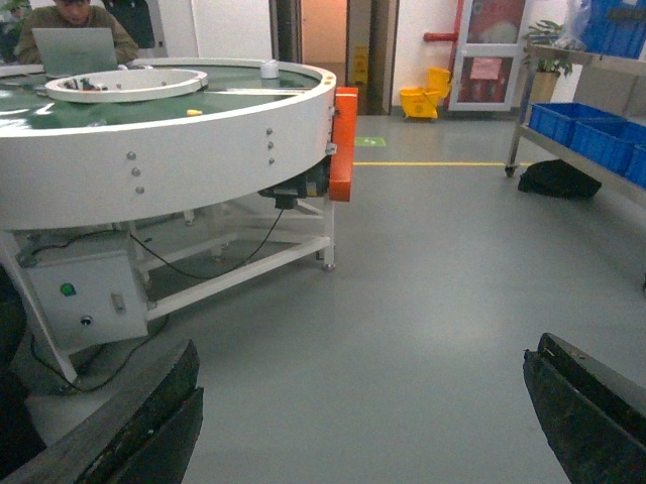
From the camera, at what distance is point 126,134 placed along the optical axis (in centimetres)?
96.0

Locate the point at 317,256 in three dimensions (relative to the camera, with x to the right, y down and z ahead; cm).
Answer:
(-7.2, 1.9, 204.1)

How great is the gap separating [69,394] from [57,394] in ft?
0.131

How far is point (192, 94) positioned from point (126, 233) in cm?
65.3

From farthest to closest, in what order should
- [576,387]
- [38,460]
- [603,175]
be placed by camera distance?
[603,175] > [576,387] > [38,460]

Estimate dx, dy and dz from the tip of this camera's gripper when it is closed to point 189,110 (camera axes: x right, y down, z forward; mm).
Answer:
(-443, -458, 1140)

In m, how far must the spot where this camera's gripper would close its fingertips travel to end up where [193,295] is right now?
1.489

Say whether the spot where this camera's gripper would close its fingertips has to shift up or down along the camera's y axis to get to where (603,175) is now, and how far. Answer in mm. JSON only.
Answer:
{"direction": "up", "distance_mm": 411}

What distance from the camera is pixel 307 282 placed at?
6.053 feet

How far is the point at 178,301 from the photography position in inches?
57.49

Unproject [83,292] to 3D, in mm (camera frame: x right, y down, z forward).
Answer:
(-709, 115, 1162)

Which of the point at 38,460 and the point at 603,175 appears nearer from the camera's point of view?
the point at 38,460

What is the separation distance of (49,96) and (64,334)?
2.862 feet

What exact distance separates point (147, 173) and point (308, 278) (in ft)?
3.225

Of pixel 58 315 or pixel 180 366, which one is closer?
pixel 180 366

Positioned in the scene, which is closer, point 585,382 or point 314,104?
point 585,382

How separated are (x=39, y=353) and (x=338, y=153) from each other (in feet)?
3.940

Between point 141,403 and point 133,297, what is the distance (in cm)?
129.1

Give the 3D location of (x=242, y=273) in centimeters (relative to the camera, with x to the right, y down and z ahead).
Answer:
(-34.9, 8.2, 160.1)

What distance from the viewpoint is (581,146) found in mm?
2242

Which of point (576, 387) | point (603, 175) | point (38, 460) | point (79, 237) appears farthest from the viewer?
point (603, 175)

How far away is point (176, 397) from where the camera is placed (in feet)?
0.279

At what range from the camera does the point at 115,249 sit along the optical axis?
1.158m

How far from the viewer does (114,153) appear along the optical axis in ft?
3.167

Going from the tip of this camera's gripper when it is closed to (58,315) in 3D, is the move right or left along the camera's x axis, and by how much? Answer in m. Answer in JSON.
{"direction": "left", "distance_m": 0.794}

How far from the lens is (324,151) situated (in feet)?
4.890

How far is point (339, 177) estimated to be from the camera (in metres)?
1.542
